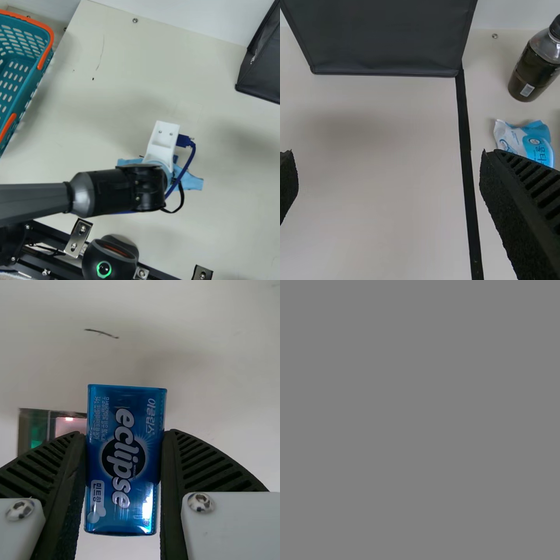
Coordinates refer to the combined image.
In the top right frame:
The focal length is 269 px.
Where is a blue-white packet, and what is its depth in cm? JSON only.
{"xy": [527, 141], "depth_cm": 42.9}
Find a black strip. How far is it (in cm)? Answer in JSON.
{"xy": [468, 161], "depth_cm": 47.0}
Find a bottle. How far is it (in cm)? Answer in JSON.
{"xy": [537, 67], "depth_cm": 44.3}
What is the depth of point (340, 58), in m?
0.51
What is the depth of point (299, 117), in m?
0.50
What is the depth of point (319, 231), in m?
0.41
